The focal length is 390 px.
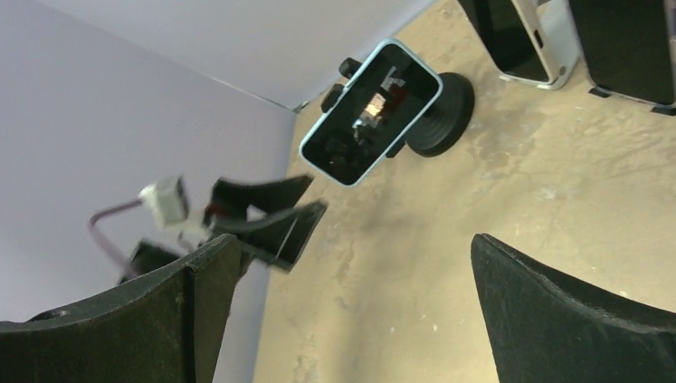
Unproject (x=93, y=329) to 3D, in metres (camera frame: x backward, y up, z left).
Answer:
(-0.070, -0.024, 0.043)

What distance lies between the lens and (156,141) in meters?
0.813

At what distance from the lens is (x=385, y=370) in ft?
1.528

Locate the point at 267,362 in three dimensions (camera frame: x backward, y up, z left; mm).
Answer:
(-738, -323, 132)

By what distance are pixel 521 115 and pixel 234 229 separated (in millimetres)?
318

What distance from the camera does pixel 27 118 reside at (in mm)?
708

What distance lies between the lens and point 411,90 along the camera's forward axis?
1.233 feet

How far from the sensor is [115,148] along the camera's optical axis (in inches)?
30.30

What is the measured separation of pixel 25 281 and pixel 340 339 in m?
0.521

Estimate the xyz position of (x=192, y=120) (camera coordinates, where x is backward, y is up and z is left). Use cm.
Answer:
(-86.1, 15.0, 31.0)

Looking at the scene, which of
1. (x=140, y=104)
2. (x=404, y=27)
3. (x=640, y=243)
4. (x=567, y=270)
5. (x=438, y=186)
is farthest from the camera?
(x=140, y=104)

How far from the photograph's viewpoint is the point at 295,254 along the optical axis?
437 millimetres

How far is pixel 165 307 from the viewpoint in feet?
0.308

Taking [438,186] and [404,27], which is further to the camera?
[404,27]

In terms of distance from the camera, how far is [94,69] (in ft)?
2.573

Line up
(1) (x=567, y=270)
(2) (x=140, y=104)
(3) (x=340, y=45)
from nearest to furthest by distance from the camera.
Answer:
(1) (x=567, y=270) < (3) (x=340, y=45) < (2) (x=140, y=104)

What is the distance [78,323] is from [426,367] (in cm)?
40.8

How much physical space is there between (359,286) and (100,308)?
494 mm

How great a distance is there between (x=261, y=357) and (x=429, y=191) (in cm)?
49.9

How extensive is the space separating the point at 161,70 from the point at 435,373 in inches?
31.16

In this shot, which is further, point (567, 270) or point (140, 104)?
point (140, 104)

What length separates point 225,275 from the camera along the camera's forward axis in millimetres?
136

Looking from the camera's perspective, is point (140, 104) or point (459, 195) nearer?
point (459, 195)
